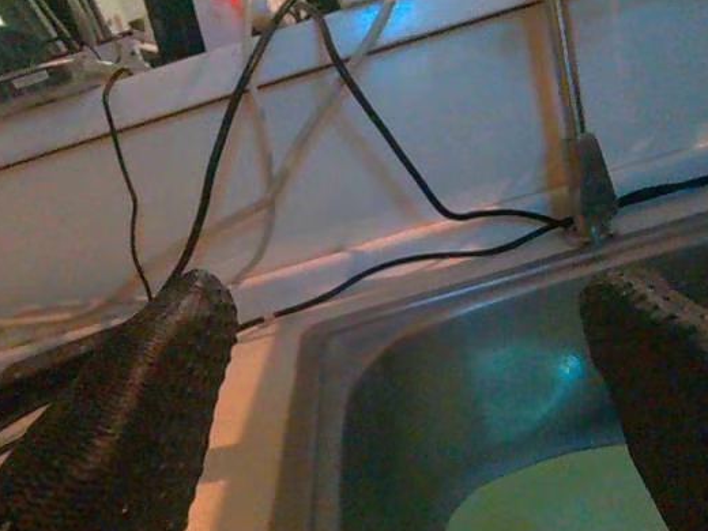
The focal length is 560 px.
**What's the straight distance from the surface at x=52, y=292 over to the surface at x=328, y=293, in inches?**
Around 10.0 inches

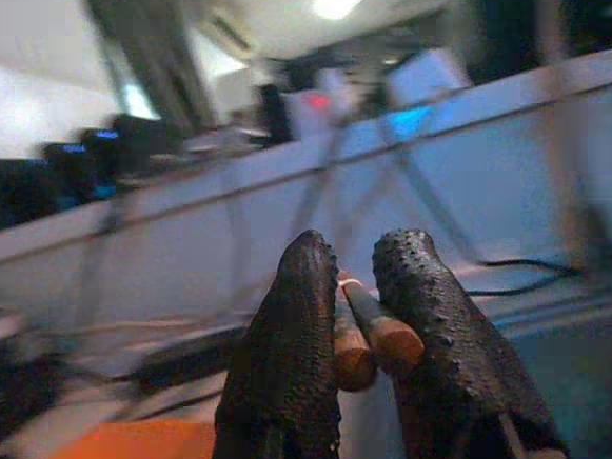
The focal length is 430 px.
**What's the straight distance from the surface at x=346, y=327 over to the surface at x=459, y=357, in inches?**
Around 0.9 inches

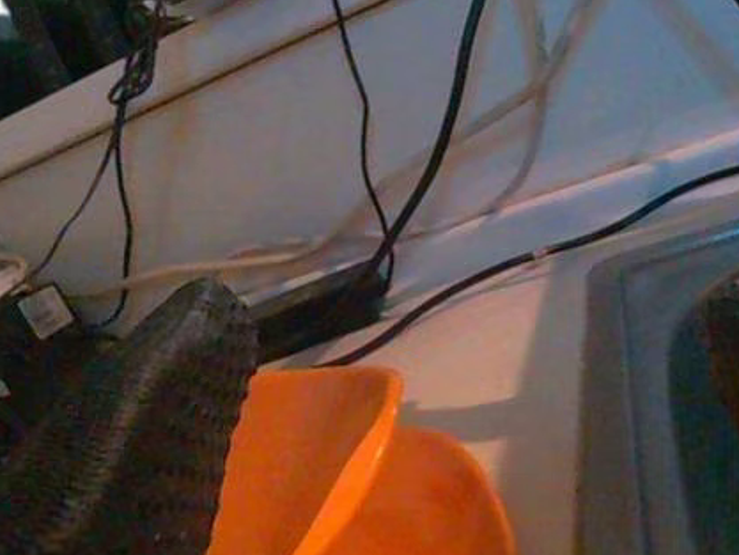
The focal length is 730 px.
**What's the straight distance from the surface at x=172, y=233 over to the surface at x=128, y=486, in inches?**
Around 20.8 inches

